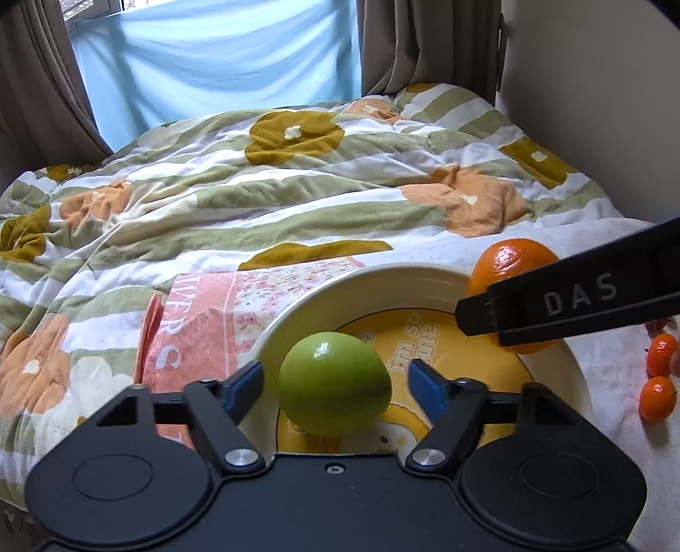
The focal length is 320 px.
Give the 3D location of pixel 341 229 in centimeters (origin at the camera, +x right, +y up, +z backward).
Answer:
(1.1, 11.5, -55.5)

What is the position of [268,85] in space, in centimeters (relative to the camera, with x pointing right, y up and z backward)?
(-27.7, 87.0, -109.0)

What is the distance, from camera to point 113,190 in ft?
2.20

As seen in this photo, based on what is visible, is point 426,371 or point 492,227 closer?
point 426,371

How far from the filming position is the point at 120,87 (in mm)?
877

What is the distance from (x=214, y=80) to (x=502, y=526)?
1.43 meters

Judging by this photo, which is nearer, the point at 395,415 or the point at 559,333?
the point at 559,333

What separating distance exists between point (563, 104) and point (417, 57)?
22.14 inches

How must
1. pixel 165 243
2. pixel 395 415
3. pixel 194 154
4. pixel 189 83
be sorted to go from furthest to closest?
pixel 189 83 → pixel 194 154 → pixel 165 243 → pixel 395 415

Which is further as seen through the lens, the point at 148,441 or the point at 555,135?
the point at 555,135

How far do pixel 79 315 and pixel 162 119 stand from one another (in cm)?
99.8

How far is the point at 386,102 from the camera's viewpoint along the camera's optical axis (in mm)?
979

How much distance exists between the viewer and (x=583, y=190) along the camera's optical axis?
581mm

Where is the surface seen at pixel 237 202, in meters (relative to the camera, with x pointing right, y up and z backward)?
(-0.203, 0.190, -0.616)

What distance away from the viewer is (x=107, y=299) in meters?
0.51

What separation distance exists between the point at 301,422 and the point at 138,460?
0.294 ft

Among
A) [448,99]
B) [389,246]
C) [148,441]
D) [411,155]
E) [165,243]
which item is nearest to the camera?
[148,441]

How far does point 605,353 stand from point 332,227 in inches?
18.39

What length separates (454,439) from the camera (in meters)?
0.07

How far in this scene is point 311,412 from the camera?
130mm

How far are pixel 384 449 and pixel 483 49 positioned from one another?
147.0 centimetres

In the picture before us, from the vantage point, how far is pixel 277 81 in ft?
3.57

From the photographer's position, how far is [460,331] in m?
0.20
